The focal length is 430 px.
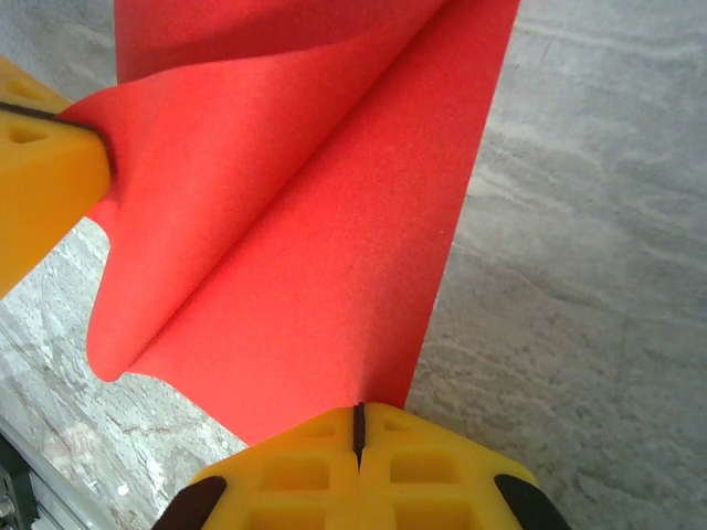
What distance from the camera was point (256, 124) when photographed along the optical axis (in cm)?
7.5

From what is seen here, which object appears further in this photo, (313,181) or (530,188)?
(313,181)

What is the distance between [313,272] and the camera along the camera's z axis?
91 millimetres

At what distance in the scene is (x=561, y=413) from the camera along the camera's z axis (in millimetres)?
71

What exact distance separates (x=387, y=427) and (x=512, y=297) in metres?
0.033

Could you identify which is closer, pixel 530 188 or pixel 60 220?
pixel 530 188

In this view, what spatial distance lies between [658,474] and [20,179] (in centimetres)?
11.6

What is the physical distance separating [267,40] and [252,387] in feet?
0.271

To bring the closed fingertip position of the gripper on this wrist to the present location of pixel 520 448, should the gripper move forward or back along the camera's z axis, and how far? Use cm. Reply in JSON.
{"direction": "back", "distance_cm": 1.7}

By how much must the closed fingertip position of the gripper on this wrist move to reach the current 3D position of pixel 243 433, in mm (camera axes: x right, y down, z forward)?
(-33, 13, 30)

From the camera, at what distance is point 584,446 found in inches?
2.75

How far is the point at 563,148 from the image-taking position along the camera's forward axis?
2.38 inches

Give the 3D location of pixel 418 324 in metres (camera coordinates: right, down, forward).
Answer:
(0.012, 0.011, 0.081)

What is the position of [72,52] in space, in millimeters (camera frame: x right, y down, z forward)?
(-81, -61, 122)

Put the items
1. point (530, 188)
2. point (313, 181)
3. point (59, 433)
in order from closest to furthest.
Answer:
point (530, 188) → point (313, 181) → point (59, 433)

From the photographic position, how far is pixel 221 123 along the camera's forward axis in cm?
7.6

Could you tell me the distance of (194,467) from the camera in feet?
0.481

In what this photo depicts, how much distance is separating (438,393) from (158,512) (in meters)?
0.153

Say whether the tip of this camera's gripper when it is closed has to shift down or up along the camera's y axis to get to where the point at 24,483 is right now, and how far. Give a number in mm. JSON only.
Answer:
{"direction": "down", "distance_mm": 106}

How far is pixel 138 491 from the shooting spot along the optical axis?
0.590 feet

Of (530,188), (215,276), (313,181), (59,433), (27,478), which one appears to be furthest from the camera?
(27,478)

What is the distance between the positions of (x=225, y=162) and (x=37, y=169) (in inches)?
1.36

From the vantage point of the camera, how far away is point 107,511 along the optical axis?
0.686 feet

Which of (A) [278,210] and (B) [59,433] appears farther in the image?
(B) [59,433]

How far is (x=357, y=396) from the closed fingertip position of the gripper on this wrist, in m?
0.007

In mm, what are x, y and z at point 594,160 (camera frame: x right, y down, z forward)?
(33, -14, 59)

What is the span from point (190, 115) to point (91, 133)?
0.027 meters
